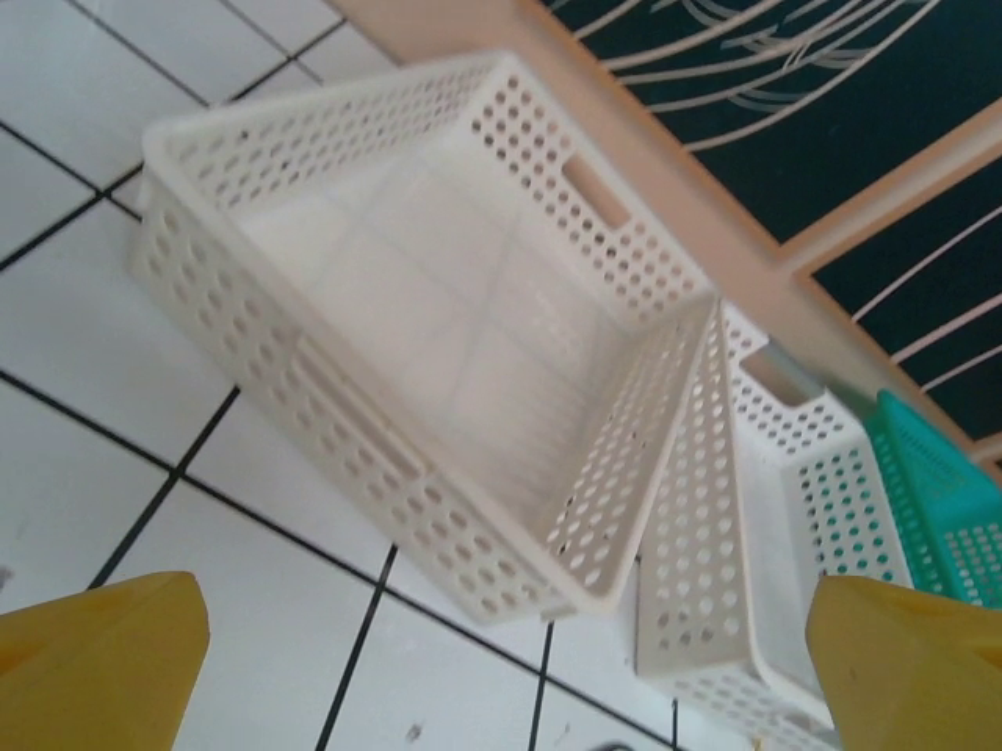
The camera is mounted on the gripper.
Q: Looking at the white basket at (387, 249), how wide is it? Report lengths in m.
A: 0.251 meters
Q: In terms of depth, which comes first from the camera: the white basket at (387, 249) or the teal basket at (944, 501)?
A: The white basket
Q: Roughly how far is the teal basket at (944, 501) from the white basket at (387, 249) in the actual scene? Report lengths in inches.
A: 26.4 inches
